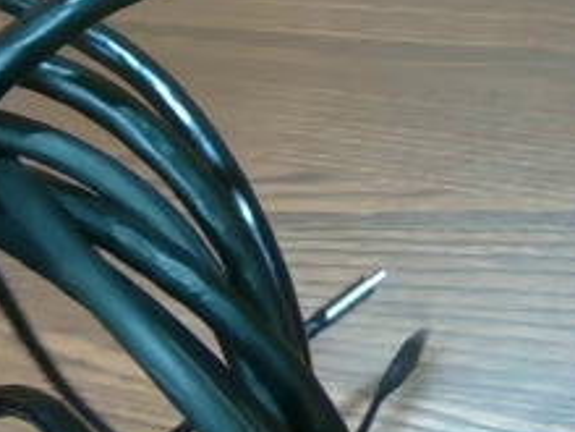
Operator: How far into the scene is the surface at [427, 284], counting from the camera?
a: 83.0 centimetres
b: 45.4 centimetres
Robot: b
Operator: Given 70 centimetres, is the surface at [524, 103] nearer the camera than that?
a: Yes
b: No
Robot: a
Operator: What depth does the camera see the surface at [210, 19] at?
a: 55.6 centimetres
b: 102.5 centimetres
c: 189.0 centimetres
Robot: a
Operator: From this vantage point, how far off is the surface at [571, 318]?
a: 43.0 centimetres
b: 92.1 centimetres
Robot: a
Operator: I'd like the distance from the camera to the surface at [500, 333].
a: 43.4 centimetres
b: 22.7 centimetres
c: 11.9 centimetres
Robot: a
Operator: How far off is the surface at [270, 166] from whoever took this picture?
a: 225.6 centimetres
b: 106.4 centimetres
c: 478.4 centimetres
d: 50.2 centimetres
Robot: d
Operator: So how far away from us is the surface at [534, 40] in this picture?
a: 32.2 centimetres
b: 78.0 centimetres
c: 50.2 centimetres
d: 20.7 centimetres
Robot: c
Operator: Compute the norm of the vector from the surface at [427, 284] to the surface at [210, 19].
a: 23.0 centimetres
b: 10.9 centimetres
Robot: a
